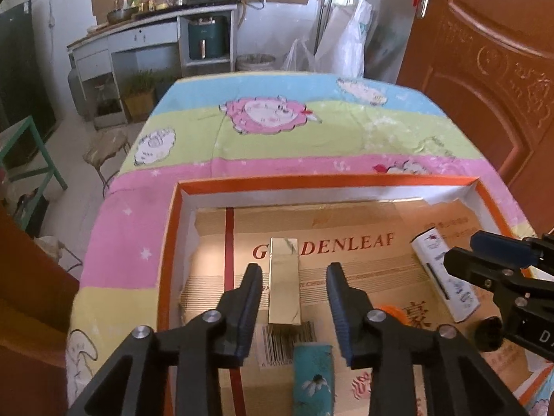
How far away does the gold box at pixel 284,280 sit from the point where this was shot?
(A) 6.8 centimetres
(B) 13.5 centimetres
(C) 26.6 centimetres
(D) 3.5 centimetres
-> B
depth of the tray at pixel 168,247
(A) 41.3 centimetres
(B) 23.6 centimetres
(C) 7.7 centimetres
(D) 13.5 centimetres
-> D
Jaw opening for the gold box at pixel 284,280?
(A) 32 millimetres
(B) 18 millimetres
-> B
